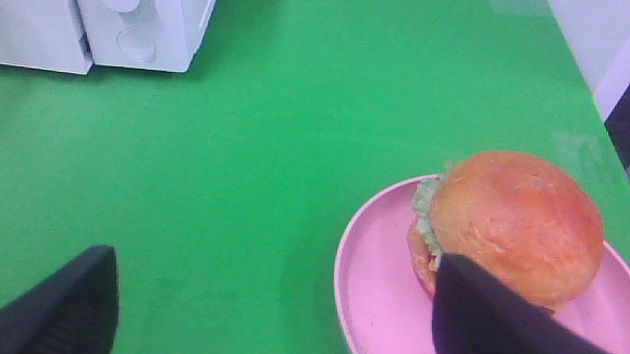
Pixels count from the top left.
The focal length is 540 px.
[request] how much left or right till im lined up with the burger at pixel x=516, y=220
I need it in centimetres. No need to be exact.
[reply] 13 cm right
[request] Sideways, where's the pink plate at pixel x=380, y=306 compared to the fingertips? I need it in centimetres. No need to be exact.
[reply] 7 cm right
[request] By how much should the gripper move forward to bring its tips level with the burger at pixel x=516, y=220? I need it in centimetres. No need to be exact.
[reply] about 16 cm
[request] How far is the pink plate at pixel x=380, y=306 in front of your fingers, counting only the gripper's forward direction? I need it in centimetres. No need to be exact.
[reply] about 20 cm
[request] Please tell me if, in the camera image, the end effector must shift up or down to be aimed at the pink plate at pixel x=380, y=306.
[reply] down
